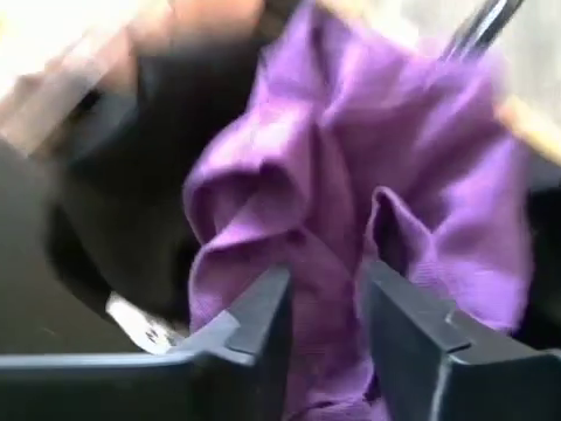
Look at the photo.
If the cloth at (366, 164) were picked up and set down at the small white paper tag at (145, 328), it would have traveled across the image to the left.
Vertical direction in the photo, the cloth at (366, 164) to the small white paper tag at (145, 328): down.
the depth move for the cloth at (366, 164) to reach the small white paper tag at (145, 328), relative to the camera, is farther
